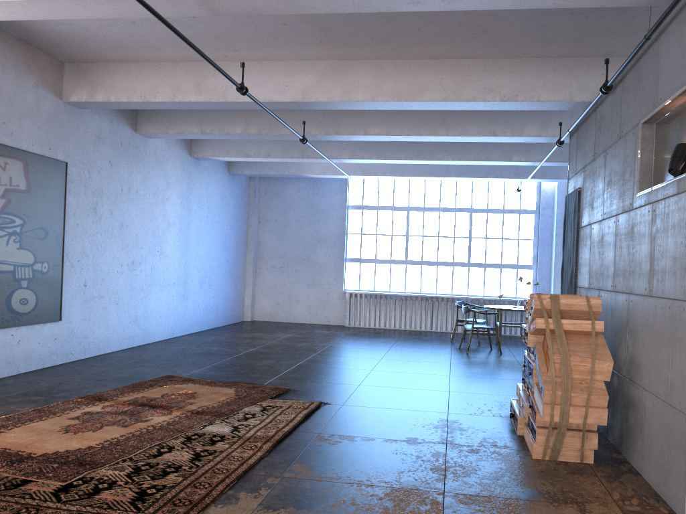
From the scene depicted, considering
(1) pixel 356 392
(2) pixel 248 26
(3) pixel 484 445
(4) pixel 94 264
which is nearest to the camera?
(3) pixel 484 445

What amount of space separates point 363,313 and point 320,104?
771cm

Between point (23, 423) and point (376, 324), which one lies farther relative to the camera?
point (376, 324)

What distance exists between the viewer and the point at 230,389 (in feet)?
21.8

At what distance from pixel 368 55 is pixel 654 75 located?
11.4 feet

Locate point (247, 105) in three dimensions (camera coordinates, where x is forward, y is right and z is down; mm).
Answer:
(7572, -1543, -2102)

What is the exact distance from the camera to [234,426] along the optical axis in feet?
17.0

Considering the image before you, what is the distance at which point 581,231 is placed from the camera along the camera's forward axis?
691 centimetres

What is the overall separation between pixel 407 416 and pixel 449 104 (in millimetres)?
3728

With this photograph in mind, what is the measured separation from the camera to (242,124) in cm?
930

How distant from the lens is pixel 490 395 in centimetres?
702

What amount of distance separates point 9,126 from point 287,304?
342 inches

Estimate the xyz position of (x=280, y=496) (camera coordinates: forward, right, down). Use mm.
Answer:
(3711, -549, 1421)

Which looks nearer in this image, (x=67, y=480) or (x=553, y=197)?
(x=67, y=480)

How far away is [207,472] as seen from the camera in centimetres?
405

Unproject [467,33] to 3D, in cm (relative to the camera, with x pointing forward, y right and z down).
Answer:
(624, 105, -249)

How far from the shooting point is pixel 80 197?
822 centimetres

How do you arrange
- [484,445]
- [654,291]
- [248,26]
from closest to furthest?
[654,291] < [484,445] < [248,26]

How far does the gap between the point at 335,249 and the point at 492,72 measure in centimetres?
830

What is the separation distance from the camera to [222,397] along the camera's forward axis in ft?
20.4

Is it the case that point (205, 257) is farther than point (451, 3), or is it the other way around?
point (205, 257)

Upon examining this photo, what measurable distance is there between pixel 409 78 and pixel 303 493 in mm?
5063

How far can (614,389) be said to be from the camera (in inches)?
205
